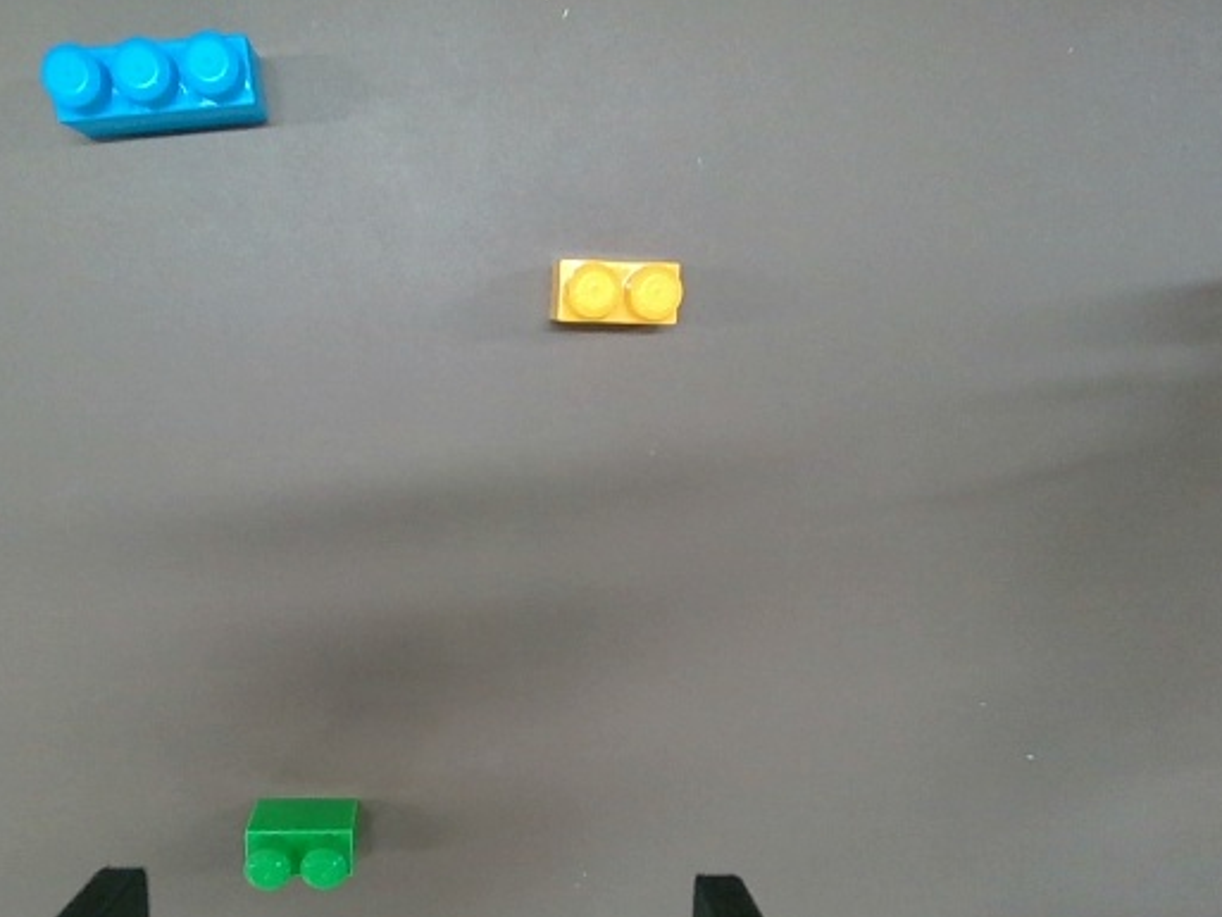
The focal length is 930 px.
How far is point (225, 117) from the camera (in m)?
0.456
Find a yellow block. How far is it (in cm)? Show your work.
Location: (637, 294)
Edges: (554, 290), (682, 295)
Size in pixels = √((682 − 554)² + (295 − 290)²) = 128 px
Actual size ≈ 6.4 cm
Depth = focal length × actual size / size in pixels = 930 × 6.4 / 128 = 46.5 cm
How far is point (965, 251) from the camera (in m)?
0.515
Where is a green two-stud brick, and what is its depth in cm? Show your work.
Location: (294, 837)
Edges: (246, 844), (356, 844)
Size in pixels = 356 − 246 = 110 px
Actual size ≈ 6.4 cm
Depth = focal length × actual size / size in pixels = 930 × 6.4 / 110 = 54.1 cm
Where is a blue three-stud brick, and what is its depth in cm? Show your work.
Location: (139, 86)
Edges: (49, 94), (258, 76)
Size in pixels = √((258 − 49)² + (94 − 76)²) = 210 px
Actual size ≈ 9.3 cm
Depth = focal length × actual size / size in pixels = 930 × 9.3 / 210 = 41.2 cm
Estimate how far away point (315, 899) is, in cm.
58.7
